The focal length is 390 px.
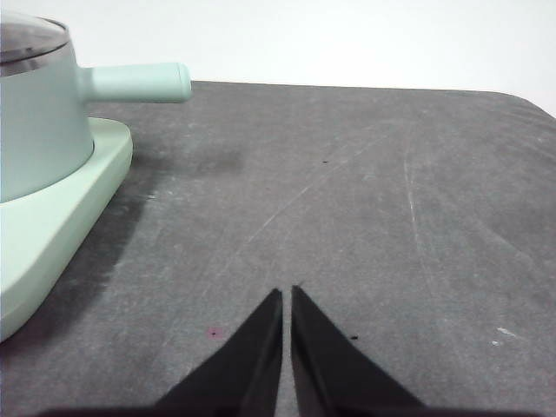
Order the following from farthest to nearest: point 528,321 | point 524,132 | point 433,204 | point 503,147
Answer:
point 524,132
point 503,147
point 433,204
point 528,321

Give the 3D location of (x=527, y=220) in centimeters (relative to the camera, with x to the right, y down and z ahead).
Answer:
(23.5, 1.3, 38.1)

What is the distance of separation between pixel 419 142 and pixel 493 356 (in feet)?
1.079

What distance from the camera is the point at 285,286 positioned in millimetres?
290

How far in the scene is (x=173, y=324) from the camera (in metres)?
0.256

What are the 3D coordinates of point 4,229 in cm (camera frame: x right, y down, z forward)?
(-17.2, 1.4, 24.1)

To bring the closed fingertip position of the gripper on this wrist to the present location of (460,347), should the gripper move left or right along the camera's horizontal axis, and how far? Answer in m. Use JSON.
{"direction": "right", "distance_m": 0.111}

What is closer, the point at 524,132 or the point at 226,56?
the point at 524,132

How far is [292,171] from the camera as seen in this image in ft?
1.436

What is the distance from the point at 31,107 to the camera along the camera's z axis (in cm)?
25.5

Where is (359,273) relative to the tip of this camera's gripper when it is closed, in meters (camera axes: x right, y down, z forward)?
(0.057, 0.022, 0.182)

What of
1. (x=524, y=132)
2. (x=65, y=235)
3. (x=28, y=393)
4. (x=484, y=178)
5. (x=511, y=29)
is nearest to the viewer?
(x=28, y=393)

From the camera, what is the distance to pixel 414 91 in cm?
70.9

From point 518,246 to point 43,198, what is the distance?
14.93 inches

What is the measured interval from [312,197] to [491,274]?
0.560 feet

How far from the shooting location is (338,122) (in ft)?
1.857

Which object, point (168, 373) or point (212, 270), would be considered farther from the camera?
point (212, 270)

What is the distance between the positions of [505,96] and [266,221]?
0.586 metres

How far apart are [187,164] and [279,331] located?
0.360 m

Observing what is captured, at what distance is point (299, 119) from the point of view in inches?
22.38

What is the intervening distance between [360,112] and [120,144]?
379mm

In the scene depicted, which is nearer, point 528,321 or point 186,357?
point 186,357

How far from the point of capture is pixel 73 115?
0.963 ft

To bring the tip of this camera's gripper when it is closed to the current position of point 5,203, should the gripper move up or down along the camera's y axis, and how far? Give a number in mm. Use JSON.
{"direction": "up", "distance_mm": 32}

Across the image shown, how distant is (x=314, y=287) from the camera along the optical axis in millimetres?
290

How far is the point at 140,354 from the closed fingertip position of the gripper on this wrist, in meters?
0.155

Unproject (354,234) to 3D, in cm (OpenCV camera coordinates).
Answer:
(6.2, 2.4, 34.8)
